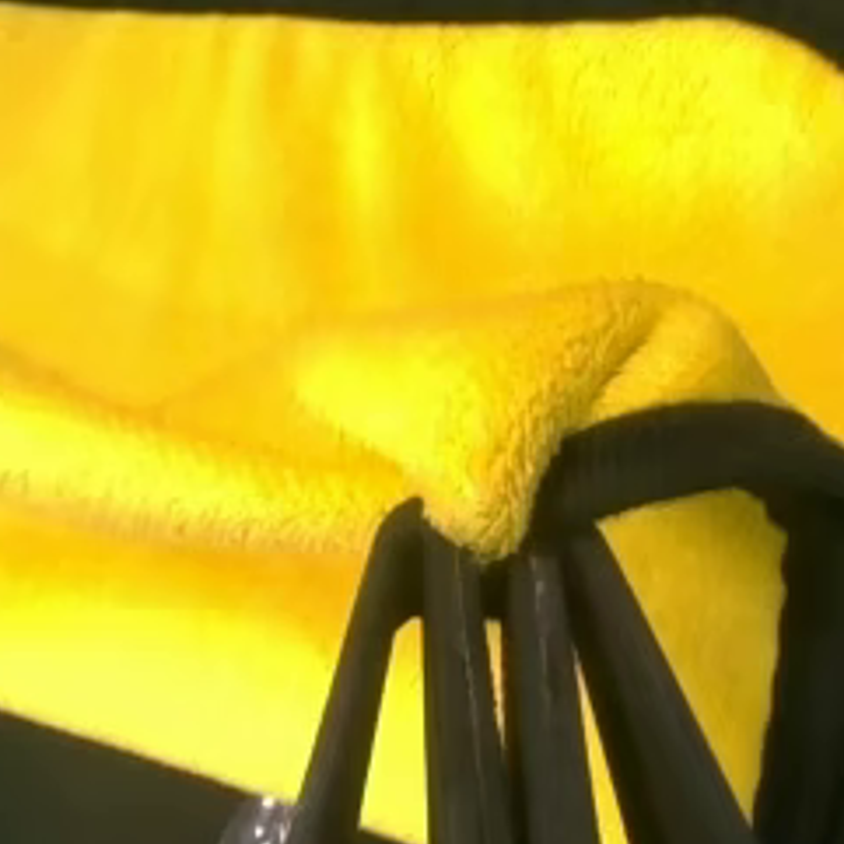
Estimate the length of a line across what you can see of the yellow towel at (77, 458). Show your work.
Actual span ≈ 14.9 cm
Edges: (68, 726), (93, 12)
Span in the image = √((93 − 68)² + (726 − 12)²) = 714 px
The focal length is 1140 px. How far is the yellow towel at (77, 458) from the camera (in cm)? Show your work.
Distance from the camera = focal length × actual span / span in the image = 1140 × 14.9 / 714 = 23.8 cm
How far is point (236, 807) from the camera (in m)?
0.220
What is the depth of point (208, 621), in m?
0.194
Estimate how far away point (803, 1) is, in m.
0.181
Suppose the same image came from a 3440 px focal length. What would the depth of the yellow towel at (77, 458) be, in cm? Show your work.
Distance from the camera = focal length × actual span / span in the image = 3440 × 14.9 / 714 = 71.8 cm
